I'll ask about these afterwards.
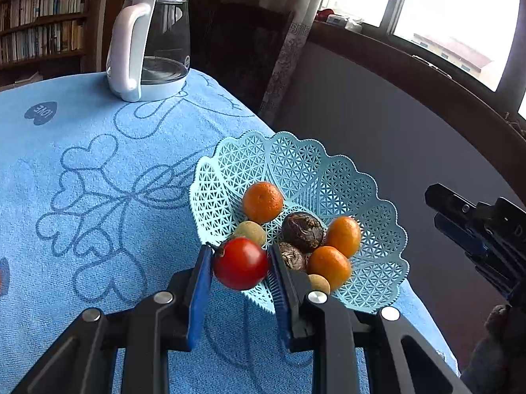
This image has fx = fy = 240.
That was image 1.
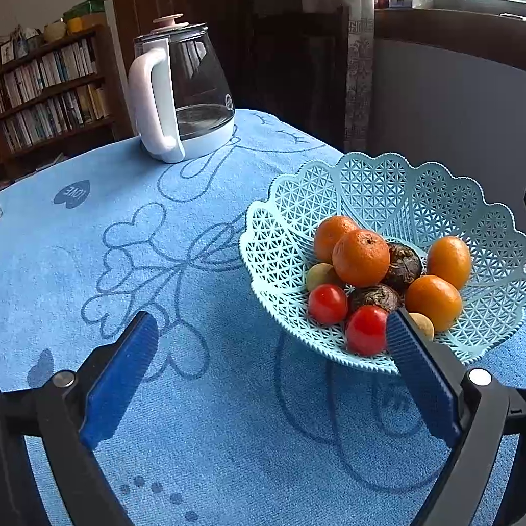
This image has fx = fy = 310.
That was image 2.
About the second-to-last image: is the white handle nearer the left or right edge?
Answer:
left
